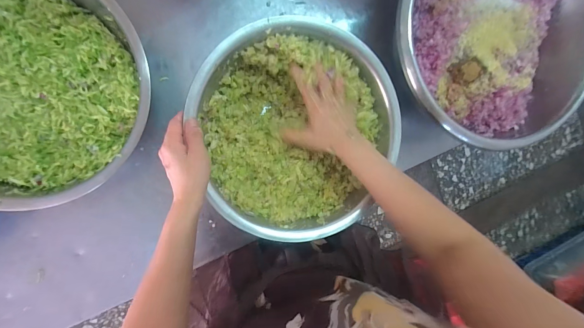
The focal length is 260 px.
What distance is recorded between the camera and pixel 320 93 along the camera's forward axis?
0.412 m

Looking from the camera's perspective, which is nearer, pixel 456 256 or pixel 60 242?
pixel 456 256

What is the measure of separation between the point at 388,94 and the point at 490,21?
0.221 m

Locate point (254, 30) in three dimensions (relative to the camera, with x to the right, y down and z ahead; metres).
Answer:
(-0.054, -0.196, 0.380)

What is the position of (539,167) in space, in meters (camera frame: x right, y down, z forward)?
(1.453, 0.018, 1.543)

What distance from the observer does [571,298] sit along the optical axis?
1.413m

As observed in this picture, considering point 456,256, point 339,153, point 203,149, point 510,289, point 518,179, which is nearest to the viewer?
point 510,289

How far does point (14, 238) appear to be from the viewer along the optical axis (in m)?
0.441

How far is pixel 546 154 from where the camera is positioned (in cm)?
155.0

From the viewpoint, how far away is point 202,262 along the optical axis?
0.497 metres

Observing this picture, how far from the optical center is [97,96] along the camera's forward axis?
15.37 inches

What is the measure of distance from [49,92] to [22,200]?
156 millimetres

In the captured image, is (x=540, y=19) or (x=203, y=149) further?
(x=540, y=19)

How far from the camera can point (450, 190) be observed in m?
1.457

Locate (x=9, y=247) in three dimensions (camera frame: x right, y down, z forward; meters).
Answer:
(-0.483, 0.142, 0.440)

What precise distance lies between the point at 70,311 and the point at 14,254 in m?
0.137

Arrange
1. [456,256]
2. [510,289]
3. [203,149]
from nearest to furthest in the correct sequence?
1. [510,289]
2. [456,256]
3. [203,149]

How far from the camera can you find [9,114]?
368 millimetres

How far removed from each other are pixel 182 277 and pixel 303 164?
9.71 inches

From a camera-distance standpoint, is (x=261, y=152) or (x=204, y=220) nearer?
(x=261, y=152)

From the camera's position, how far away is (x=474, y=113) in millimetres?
497

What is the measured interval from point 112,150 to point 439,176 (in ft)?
4.948

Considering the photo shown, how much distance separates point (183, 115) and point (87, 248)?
1.056 ft
